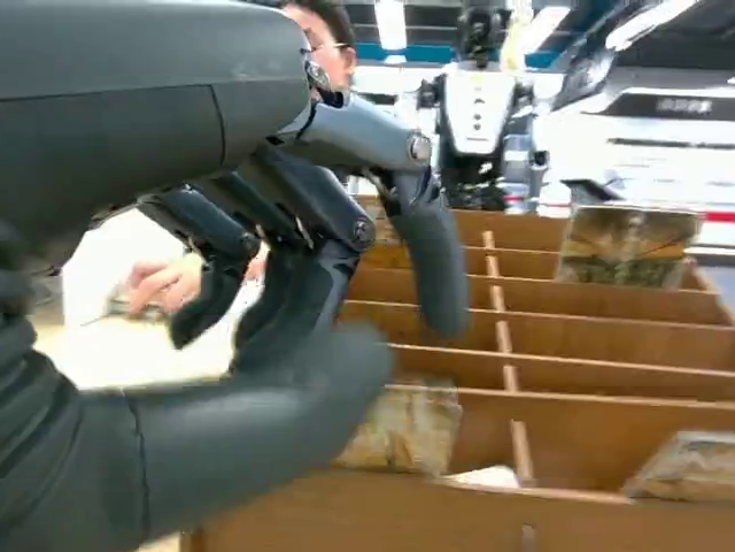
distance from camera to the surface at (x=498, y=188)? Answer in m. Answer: 1.992
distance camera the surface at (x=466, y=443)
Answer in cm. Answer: 15.7
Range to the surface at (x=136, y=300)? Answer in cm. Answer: 51.1
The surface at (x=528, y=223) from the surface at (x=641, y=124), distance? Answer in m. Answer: 5.543
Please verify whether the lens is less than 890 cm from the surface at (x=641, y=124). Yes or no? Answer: Yes.
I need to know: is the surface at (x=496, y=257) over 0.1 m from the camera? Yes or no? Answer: Yes.
